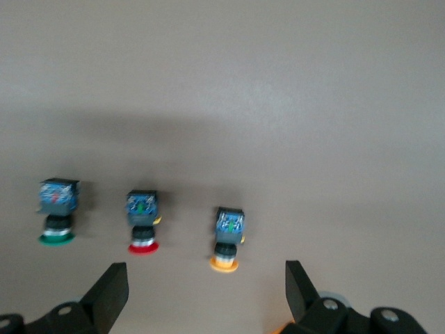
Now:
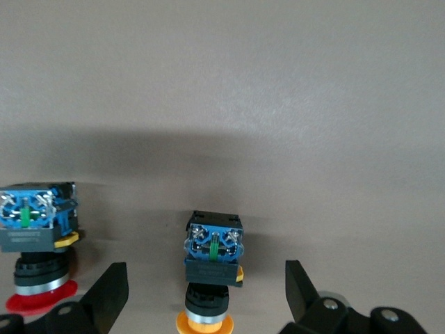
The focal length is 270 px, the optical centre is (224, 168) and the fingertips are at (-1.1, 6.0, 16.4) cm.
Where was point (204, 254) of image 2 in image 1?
[226, 228]
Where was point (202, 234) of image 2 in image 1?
[225, 218]
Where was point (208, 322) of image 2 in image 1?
[226, 262]
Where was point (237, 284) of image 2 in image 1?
[241, 244]
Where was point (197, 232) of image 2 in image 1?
[222, 217]
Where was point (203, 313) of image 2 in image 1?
[223, 257]
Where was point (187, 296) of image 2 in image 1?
[215, 248]
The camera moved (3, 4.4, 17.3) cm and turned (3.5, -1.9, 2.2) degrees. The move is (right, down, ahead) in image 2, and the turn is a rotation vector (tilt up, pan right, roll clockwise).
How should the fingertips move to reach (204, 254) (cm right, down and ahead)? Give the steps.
Match in image 1: (226, 228)
Lens distortion: small
Without the rotation = (226, 228) rotated by (-3.5, 1.9, -2.2) degrees = (238, 245)
Parallax in x = 238 - 204 = 34 px
Pixels from centre = 238 - 224 = 14 px
Depth = (focal length * move right - pixels from centre * move ahead) / parallax = (270 * 3 - 14 * 17.3) / 34 = (810 - 242.2) / 34 = 567.8 / 34 = 16.7 cm
Right of the camera = (x - centre x) * depth / focal length = (204 - 224) * 16.7 / 270 = -1.2 cm
Down from the camera = (y - centre y) * depth / focal length = (254 - 168) * 16.7 / 270 = 5.3 cm
Offset = (right, down, depth) - fingertips = (-1.2, 5.3, 16.7) - (-1.1, 6.0, 16.4) = (-0.1, -0.7, 0.3) cm
Is that point where the fingertips would close? yes
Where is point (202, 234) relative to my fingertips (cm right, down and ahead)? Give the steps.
Match in image 1: (225, 218)
Lens distortion: small
Without the rotation = (225, 218) rotated by (-3.5, 1.9, -2.2) degrees = (236, 235)
Parallax in x = 236 - 202 = 34 px
Pixels from centre = 236 - 224 = 12 px
Depth = (focal length * move right - pixels from centre * move ahead) / parallax = (270 * 3 - 12 * 17.3) / 34 = (810 - 207.6) / 34 = 602.4 / 34 = 17.7 cm
Right of the camera = (x - centre x) * depth / focal length = (202 - 224) * 17.7 / 270 = -1.4 cm
Down from the camera = (y - centre y) * depth / focal length = (234 - 168) * 17.7 / 270 = 4.3 cm
Offset = (right, down, depth) - fingertips = (-1.4, 4.3, 17.7) - (-1.1, 6.0, 16.4) = (-0.3, -1.7, 1.3) cm
Is that point where the fingertips would close? no
